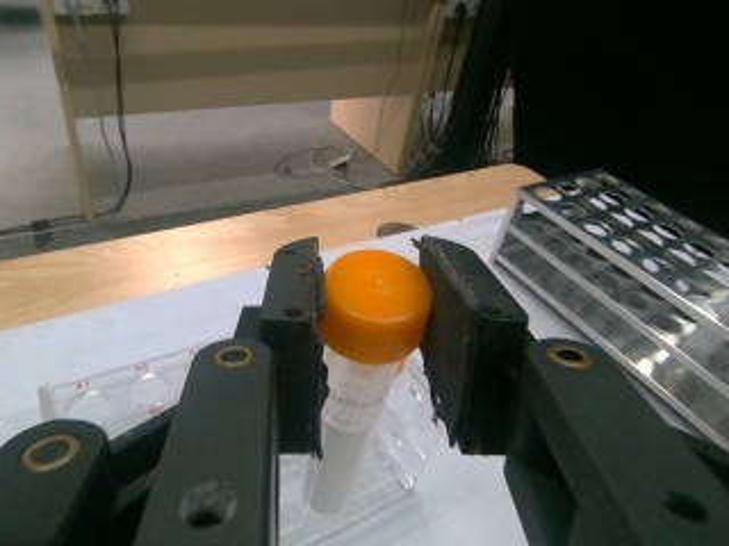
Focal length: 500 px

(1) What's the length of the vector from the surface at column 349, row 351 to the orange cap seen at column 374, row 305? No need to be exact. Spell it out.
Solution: one centimetre
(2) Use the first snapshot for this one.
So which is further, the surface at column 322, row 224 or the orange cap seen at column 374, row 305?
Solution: the surface at column 322, row 224
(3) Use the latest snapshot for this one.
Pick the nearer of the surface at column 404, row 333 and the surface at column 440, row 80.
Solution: the surface at column 404, row 333
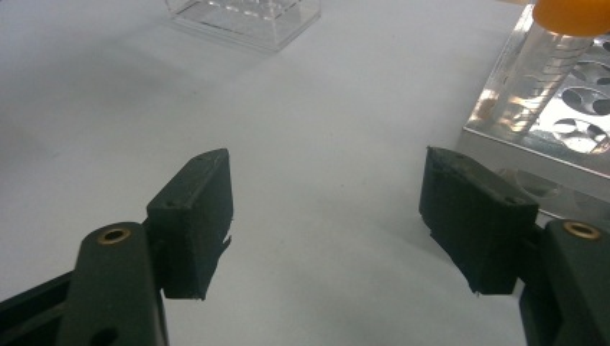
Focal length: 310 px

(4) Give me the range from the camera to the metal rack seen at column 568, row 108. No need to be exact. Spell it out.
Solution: thirteen centimetres
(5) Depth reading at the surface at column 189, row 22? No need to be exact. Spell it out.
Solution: thirty-five centimetres
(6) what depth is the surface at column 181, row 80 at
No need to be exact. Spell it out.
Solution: twenty-eight centimetres
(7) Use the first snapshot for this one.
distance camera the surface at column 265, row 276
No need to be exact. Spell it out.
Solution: thirty-seven centimetres
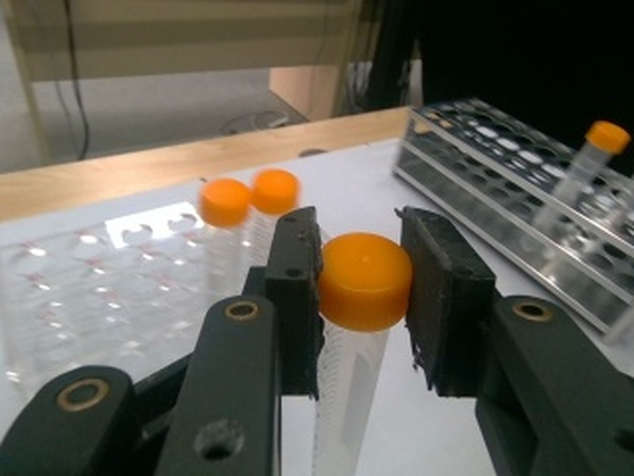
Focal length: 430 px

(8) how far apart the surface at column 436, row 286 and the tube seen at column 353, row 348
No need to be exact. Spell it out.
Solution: three centimetres
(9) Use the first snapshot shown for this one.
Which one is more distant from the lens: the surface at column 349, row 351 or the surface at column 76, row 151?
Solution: the surface at column 76, row 151
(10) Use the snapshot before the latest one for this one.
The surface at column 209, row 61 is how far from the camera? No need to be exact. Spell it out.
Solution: thirty centimetres
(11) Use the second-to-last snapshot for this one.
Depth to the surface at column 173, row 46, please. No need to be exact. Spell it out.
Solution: thirty-two centimetres
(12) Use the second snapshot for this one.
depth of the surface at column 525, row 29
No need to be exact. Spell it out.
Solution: seventeen centimetres
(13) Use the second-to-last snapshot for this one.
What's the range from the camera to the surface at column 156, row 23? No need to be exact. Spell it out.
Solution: thirty-five centimetres
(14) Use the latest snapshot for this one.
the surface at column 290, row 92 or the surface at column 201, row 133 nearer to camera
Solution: the surface at column 201, row 133
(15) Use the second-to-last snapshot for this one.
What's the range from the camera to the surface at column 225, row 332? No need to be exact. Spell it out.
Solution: fifteen centimetres
